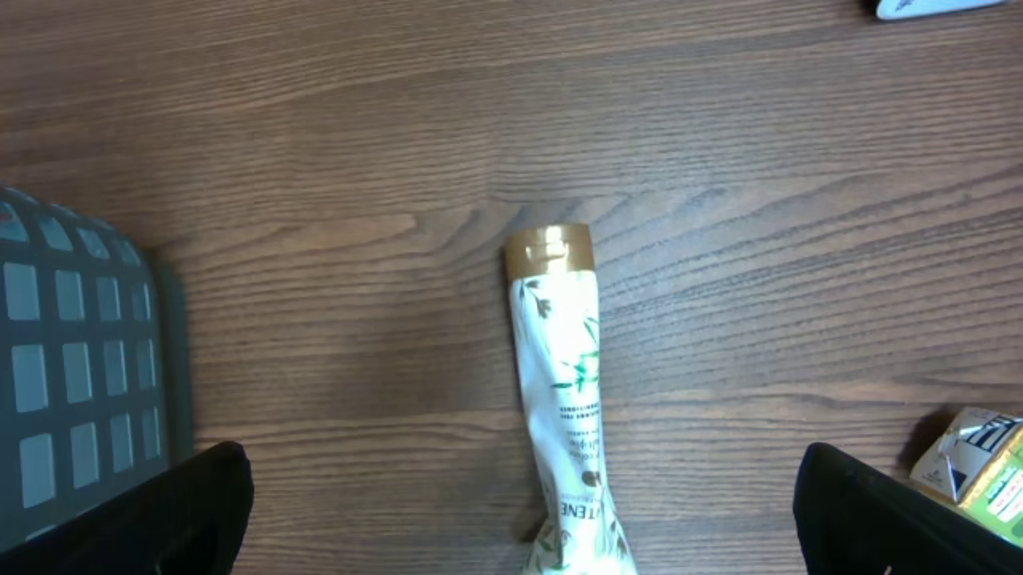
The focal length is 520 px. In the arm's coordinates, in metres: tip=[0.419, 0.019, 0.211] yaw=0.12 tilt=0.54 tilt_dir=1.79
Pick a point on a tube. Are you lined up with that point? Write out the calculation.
Tube: pixel (560, 401)
Spot straight below the gripper: (533, 382)
Gap right in the image ≈ 0.013 m
Gap up in the image ≈ -0.008 m
Image right, in the arm's axes = (cos(yaw), sin(yaw)) = (cos(0.12), sin(0.12)) = (0.993, 0.120)
Image up, in the arm's axes = (-sin(yaw), cos(yaw)) = (-0.120, 0.993)
Move = gap right × image right + gap up × image up = 0.013 × (0.993, 0.120) + (-0.008) × (-0.120, 0.993) = (0.014, -0.006) m
Goal = tip + move = (0.419, 0.019) + (0.014, -0.006) = (0.433, 0.013) m
Length of the move = √(0.014² + (-0.006)²) = 0.015 m
Lined up (within 0.02 m)? 0.015 < 0.02, so yes
